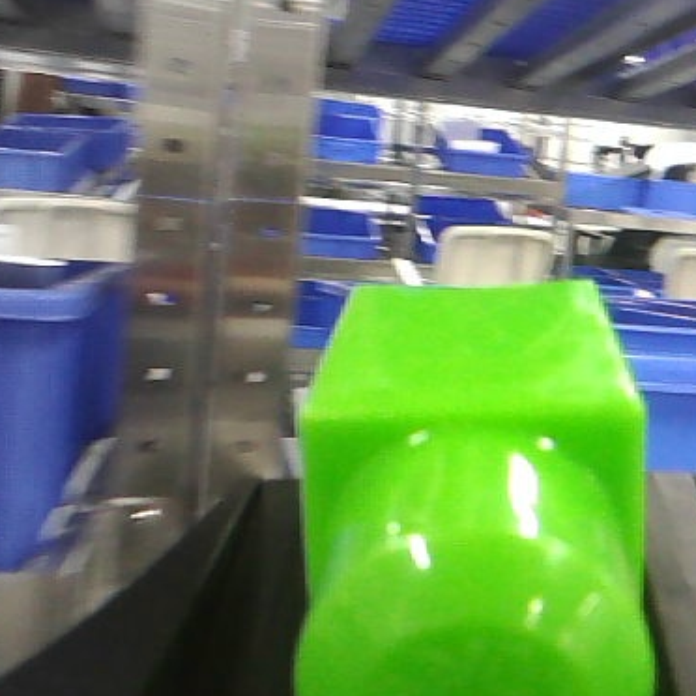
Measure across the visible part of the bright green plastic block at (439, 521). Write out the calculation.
Real size ≈ 3.2 cm
Endpoints: (304, 521), (644, 521)
Size in the image = 644 - 304 = 340 px
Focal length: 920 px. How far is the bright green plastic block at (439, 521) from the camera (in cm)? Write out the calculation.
Depth = focal length × real size / size in the image = 920 × 3.2 / 340 = 8.7 cm
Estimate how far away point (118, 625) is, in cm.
8.3
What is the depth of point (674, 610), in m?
0.086
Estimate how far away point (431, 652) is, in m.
0.073
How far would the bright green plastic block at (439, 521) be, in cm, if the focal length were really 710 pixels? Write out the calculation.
Depth = focal length × real size / size in the image = 710 × 3.2 / 340 = 6.7 cm
